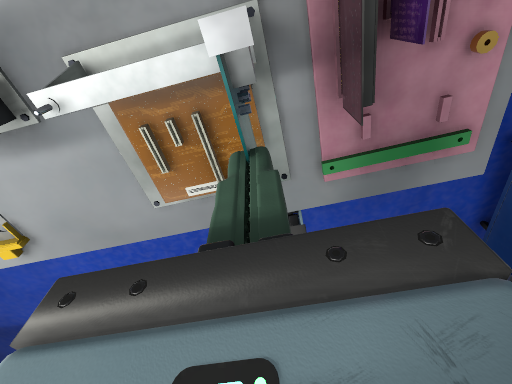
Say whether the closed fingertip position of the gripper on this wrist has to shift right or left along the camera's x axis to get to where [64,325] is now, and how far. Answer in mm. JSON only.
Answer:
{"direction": "left", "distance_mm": 44}

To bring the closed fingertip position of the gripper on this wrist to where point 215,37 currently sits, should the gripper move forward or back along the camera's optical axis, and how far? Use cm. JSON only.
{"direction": "back", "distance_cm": 5.7}

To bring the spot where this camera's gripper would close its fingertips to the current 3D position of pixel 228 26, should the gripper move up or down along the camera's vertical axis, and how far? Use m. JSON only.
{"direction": "up", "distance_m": 0.044}

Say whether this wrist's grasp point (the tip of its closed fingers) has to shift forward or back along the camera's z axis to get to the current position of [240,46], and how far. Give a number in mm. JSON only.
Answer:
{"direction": "back", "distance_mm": 55}

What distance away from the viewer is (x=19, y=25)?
0.813 ft

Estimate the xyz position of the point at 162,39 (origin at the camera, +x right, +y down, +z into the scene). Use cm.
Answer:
(-9.4, -15.4, 25.4)

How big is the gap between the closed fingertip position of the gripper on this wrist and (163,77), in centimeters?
11.0

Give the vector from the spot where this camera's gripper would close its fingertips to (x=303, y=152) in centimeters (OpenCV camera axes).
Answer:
(6.6, -3.6, 18.4)

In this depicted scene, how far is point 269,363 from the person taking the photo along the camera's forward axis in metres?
0.043

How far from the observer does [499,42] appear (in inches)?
10.29

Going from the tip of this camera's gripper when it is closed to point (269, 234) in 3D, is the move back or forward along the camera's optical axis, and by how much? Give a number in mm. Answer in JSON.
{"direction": "back", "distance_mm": 66}

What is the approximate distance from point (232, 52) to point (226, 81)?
0.017m

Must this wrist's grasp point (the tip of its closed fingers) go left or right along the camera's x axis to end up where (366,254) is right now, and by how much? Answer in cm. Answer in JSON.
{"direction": "right", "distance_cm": 2.7}

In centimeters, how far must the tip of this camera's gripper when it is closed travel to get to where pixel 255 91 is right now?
16.5

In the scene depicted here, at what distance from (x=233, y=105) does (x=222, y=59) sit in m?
0.020

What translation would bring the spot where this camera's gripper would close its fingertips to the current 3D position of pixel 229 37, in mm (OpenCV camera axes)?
(-8, -41, -57)

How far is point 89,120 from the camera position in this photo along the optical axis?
0.304 meters

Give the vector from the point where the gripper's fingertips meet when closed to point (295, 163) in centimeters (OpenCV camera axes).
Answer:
(5.7, -2.2, 19.4)

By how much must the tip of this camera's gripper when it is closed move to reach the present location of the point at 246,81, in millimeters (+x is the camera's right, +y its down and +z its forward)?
(-2, -38, -25)

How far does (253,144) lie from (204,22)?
0.090m
